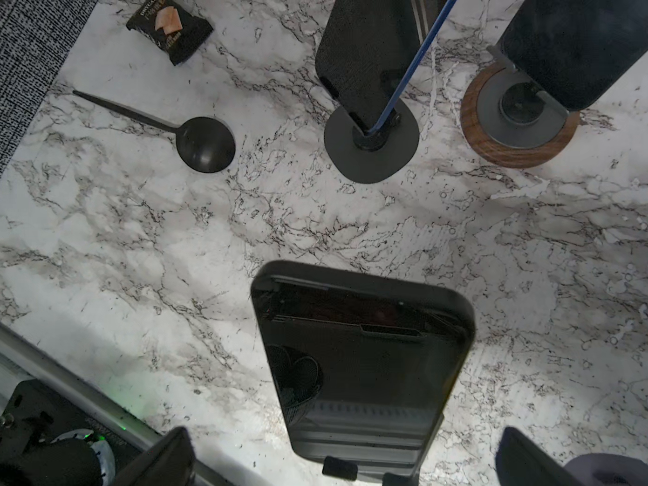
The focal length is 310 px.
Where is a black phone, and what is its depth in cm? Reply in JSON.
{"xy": [367, 340], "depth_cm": 10.8}
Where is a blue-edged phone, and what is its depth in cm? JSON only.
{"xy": [380, 33], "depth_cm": 19.3}
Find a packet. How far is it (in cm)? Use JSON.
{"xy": [181, 41], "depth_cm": 32.1}
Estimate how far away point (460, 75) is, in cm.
29.0
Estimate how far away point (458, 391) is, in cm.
24.6
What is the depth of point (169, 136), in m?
0.32
